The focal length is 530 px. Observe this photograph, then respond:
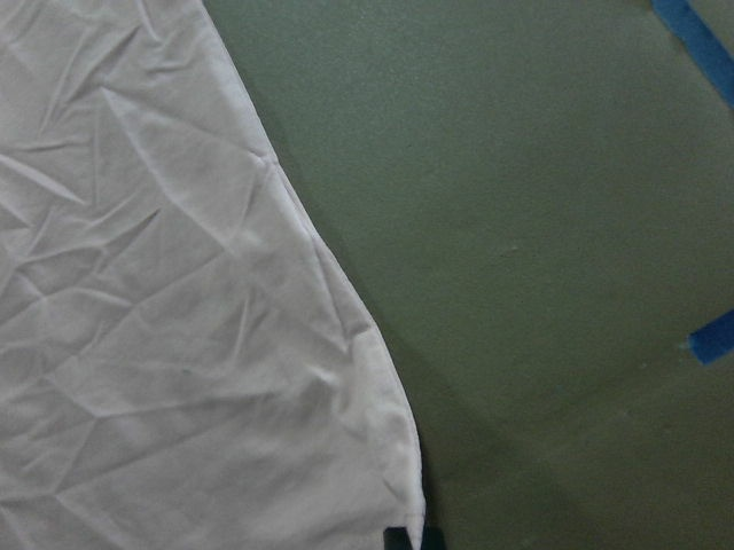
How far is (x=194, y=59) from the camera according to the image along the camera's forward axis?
0.20 metres

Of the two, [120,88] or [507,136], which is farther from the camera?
[120,88]

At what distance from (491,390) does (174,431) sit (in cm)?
10.9

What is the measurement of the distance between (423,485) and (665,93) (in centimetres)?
15.1

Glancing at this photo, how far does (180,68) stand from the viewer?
20.2 centimetres

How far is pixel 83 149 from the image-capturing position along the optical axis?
204 millimetres

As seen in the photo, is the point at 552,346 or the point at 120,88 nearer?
the point at 552,346

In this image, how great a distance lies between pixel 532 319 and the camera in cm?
17.1

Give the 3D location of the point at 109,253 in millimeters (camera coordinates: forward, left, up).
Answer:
(196, 96, 7)

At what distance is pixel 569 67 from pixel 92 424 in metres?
0.21

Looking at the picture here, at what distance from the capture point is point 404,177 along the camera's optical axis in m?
0.18

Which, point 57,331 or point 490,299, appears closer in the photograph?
point 490,299

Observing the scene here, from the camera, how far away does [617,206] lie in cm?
17.2

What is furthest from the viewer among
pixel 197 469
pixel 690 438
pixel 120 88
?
pixel 120 88

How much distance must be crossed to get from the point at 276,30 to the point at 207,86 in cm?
3.4

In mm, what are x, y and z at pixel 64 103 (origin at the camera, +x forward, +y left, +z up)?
(208, 119, 67)

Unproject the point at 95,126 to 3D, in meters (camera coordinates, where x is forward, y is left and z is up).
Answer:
(0.204, 0.105, 0.057)

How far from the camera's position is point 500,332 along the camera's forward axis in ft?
0.56

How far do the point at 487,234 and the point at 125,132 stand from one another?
0.14m

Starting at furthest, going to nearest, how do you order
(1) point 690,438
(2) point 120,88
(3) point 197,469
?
(2) point 120,88 > (3) point 197,469 > (1) point 690,438

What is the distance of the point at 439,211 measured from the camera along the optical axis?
0.18 m

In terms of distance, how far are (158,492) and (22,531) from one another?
0.180ft

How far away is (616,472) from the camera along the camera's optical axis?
0.16m
